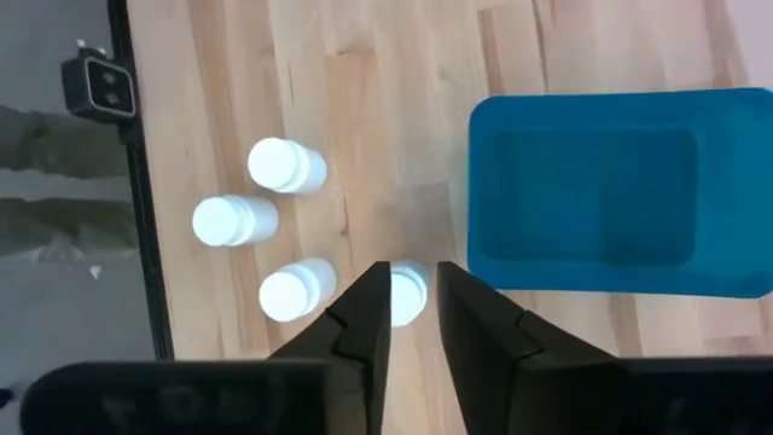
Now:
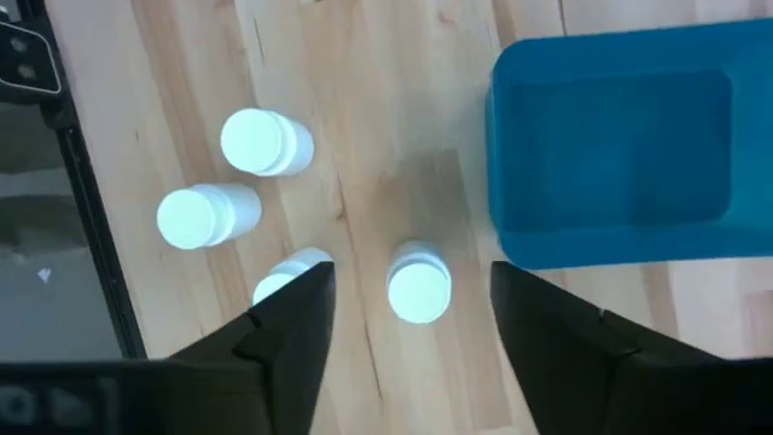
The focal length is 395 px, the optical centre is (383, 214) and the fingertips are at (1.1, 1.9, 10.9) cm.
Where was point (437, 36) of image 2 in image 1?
[438, 90]
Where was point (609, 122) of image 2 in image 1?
[582, 169]
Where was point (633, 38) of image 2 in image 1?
[605, 99]
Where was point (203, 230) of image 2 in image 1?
[227, 231]
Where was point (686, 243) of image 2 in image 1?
[650, 279]
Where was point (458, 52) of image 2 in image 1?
[454, 104]
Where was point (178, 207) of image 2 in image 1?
[209, 211]
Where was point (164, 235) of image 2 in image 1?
[196, 232]
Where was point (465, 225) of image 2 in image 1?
[450, 249]
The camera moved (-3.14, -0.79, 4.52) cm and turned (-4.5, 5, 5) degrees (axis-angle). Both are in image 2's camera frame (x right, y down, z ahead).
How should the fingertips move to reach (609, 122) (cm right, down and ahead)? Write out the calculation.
Same point in image 1: (582, 169)
Lens distortion: small
Without the rotation = (582, 169) rotated by (4.5, -5, -5) degrees = (537, 124)
Disparity in x = 537 − 609 = -72 px
Pixels from centre = 537 − 383 = 154 px
Depth = (focal length × move right − pixels from centre × move ahead) ÷ disparity = (395 × (-3.14) − 154 × 4.52) ÷ (-72) = (-1240.3 − 696.08) ÷ (-72) = -1936.38 ÷ (-72) = 26.9 cm
Right of the camera ≈ 15.6 cm
Down from the camera ≈ -6.4 cm
From the fingertips = (right, down, depth) − fingertips = (15.6, -6.4, 26.9) − (1.1, 1.9, 10.9) = (14.5, -8.3, 16.0) cm
If I closed now, would that point be between the fingertips? no
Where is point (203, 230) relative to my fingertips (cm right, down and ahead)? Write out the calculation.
Same point in image 1: (227, 231)
Lens distortion: small
Without the rotation = (227, 231) rotated by (4.5, -5, -5) degrees = (187, 216)
Disparity in x = 187 − 203 = -16 px
Pixels from centre = 187 − 383 = -196 px
Depth = (focal length × move right − pixels from centre × move ahead) ÷ disparity = (395 × (-3.14) − (-196) × 4.52) ÷ (-16) = (-1240.3 − (-885.92)) ÷ (-16) = -354.38 ÷ (-16) = 22.1 cm
Right of the camera = (x − centre x) × depth ÷ focal length = (203 − 383) × 22.1 ÷ 395 = -10.1 cm
Down from the camera = (y − centre y) × depth ÷ focal length = (230 − 214) × 22.1 ÷ 395 = 0.9 cm
From the fingertips = (right, down, depth) − fingertips = (-10.1, 0.9, 22.1) − (1.1, 1.9, 10.9) = (-11.2, -1.0, 11.2) cm
If I closed now, would that point be between the fingertips? no
